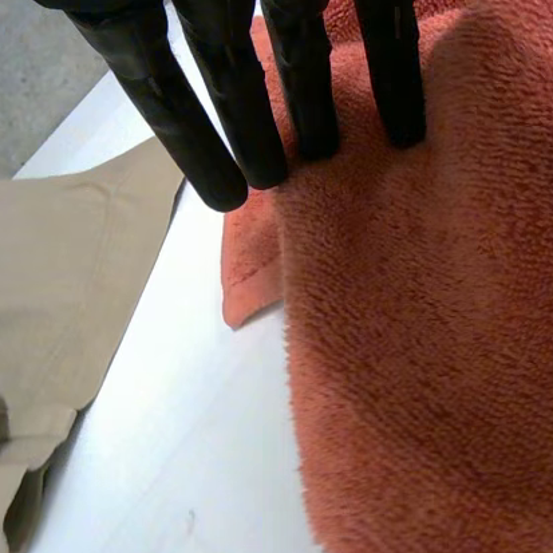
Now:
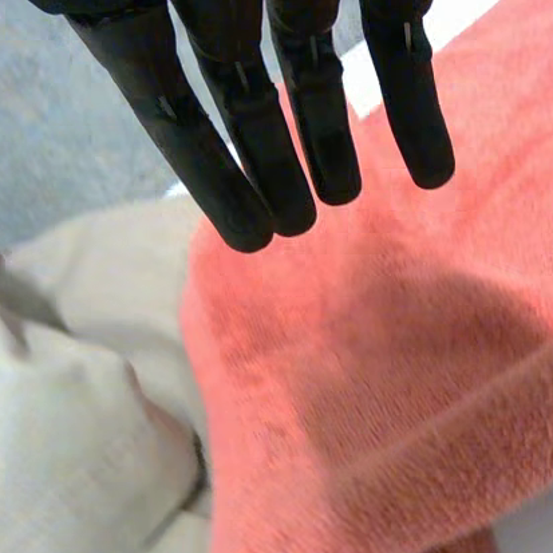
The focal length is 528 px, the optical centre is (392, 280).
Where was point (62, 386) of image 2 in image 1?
out of view
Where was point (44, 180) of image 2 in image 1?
out of view
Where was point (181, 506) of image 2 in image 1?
out of view
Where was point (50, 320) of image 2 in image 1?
out of view
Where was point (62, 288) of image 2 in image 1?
out of view
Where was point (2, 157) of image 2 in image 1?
out of view
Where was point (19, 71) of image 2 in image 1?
out of view
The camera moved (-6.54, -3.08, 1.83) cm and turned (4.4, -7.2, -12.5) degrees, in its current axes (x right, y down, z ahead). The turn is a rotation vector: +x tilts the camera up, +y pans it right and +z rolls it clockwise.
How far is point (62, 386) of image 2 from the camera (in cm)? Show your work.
Match in image 1: out of view, so can't triangulate
Depth by eye ≈ 16.6 cm
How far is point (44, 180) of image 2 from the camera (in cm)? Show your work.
Match in image 1: out of view, so can't triangulate
Depth by eye ≈ 54.4 cm
